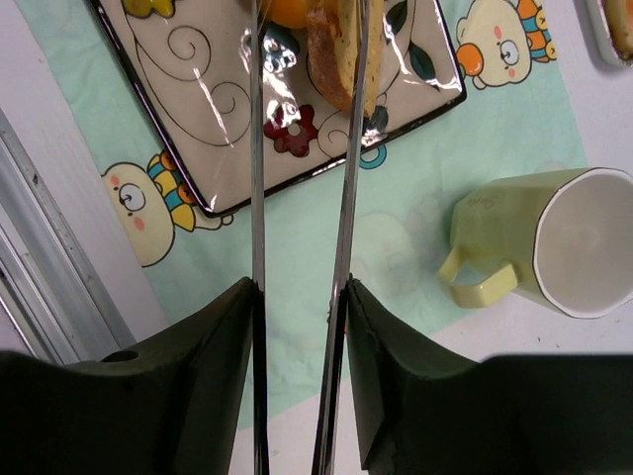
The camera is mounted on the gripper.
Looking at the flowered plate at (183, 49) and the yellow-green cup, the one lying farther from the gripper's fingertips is the flowered plate.
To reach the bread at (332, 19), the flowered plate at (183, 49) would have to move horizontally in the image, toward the right.
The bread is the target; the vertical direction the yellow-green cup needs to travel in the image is up.
